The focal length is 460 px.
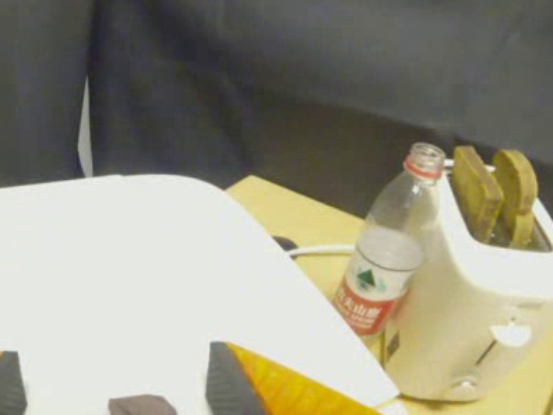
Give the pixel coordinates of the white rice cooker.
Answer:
(94,274)

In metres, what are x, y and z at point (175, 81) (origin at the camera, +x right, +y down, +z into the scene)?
(-0.135, -0.200, 0.590)

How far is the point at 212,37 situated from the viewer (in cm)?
52.7

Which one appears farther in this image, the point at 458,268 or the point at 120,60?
the point at 120,60

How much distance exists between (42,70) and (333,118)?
393mm

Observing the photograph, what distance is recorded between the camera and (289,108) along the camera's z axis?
531mm

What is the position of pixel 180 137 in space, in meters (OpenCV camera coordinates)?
(-0.138, -0.116, 0.634)

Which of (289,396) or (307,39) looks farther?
(307,39)

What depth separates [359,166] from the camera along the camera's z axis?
0.526 m

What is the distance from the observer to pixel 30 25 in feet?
1.560

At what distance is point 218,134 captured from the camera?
0.600 m

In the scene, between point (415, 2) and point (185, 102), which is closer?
point (415, 2)

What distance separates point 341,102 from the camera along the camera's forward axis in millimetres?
497

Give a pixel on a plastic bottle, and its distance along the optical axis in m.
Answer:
(384, 253), 0.370 m

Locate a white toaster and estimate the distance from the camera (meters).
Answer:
(478, 302), 0.313 meters

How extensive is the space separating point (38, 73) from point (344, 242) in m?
0.484

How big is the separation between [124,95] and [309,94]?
309mm

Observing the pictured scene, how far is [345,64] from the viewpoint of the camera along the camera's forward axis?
1.553ft

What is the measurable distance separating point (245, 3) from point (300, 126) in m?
0.180

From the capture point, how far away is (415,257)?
14.34 inches

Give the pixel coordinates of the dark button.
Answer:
[141,414]
